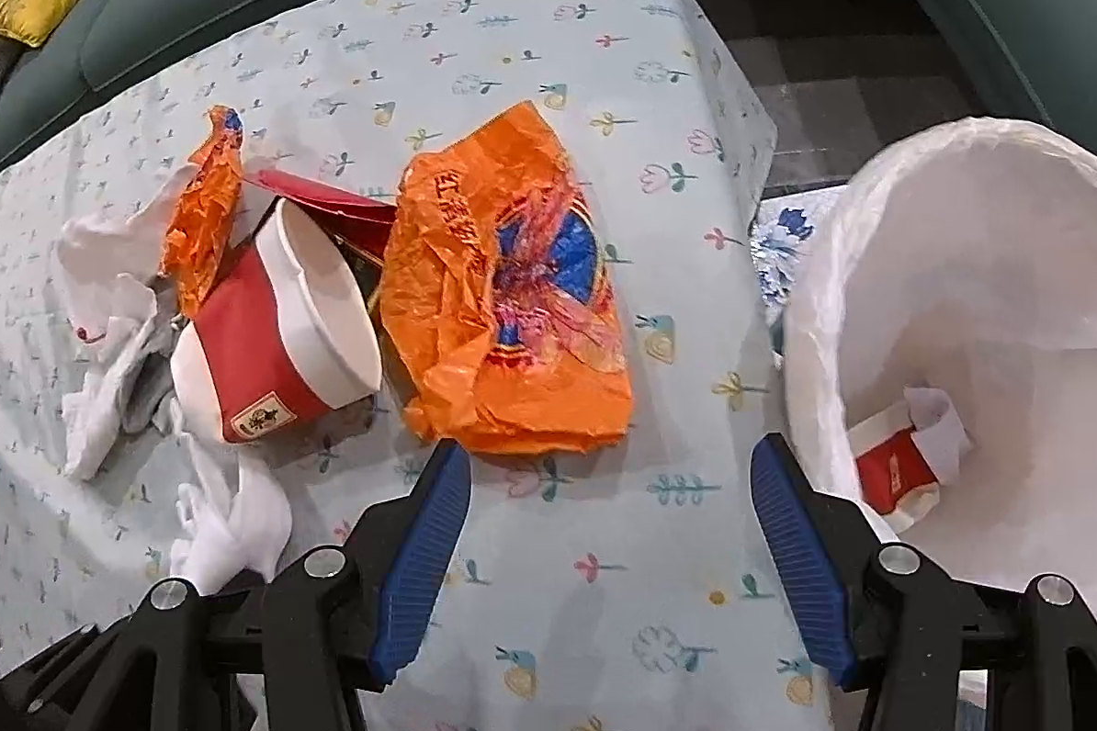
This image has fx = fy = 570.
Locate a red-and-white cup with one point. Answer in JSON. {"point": [902, 463]}
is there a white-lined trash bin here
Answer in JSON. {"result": true}
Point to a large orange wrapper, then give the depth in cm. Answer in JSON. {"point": [506, 289], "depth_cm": 22.2}
